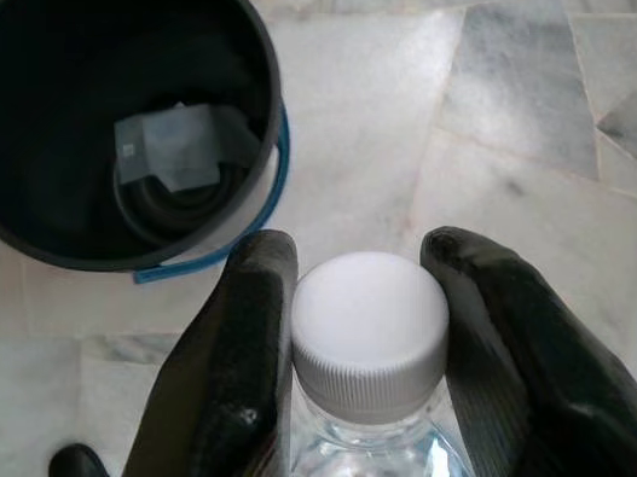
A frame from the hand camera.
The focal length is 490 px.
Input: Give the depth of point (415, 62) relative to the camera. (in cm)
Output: 70.0 cm
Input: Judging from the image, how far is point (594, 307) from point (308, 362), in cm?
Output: 70.9 cm
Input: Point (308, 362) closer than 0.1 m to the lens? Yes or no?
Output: Yes
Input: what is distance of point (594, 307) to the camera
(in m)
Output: 0.677 m
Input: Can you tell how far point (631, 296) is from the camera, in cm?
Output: 68.0 cm
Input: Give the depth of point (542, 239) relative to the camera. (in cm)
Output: 68.3 cm
